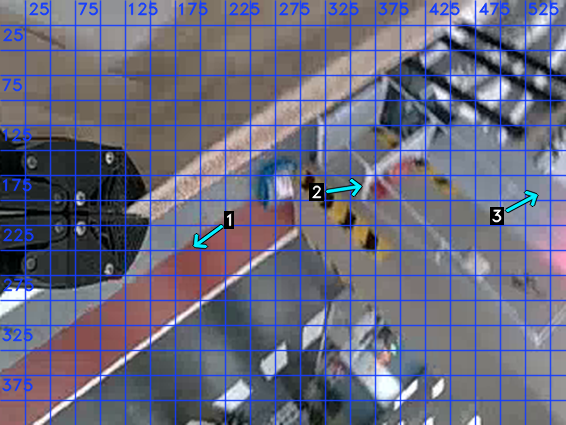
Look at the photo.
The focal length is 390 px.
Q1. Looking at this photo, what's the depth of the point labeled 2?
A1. Around 2.40 m

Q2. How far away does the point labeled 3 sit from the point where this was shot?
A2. Around 2.41 m

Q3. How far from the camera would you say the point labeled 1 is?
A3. Around 2.39 m

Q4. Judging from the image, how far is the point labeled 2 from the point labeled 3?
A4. Around 1.10 m

